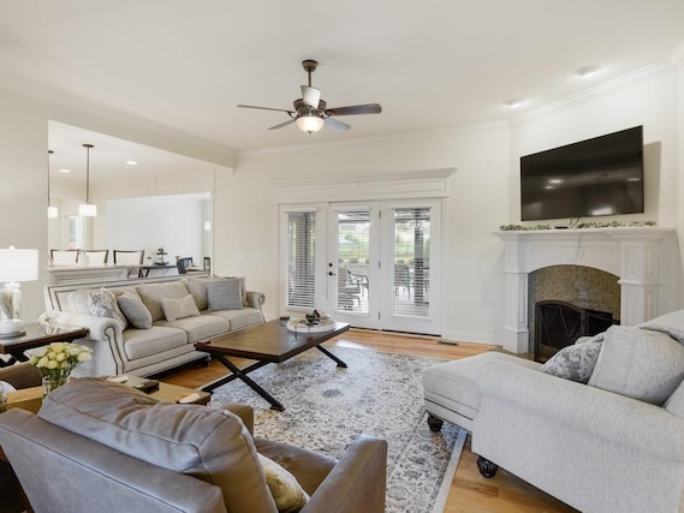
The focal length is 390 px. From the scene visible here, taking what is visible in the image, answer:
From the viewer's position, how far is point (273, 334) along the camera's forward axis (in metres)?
3.77

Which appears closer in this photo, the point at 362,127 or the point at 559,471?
the point at 559,471

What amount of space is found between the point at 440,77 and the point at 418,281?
110 inches

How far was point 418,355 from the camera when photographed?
4689 mm

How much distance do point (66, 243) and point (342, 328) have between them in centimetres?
895

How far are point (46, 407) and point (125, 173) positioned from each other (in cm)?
775

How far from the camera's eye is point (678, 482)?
1531 millimetres

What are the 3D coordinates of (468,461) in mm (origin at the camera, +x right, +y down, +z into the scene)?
(784, 1276, 2435)

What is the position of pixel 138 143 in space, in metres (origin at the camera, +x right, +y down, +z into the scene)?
(-2.72, -1.51, 5.25)

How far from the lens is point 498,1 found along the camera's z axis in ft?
8.67

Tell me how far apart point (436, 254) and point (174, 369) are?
3612mm

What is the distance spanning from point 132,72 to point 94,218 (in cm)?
646

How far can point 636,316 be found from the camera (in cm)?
358

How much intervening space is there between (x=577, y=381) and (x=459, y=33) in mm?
2600

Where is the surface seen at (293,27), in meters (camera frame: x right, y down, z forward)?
(-0.36, -1.73, 2.95)

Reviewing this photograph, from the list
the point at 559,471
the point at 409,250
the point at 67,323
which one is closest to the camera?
the point at 559,471

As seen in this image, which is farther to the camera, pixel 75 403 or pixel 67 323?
pixel 67 323

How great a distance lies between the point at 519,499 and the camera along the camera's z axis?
209 centimetres

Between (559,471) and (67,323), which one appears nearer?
(559,471)

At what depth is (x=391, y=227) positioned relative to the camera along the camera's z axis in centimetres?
583

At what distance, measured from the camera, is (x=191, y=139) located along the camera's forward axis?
19.7ft

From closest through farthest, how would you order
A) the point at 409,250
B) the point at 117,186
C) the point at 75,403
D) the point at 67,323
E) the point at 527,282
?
the point at 75,403
the point at 67,323
the point at 527,282
the point at 409,250
the point at 117,186

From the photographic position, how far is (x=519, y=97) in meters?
4.35
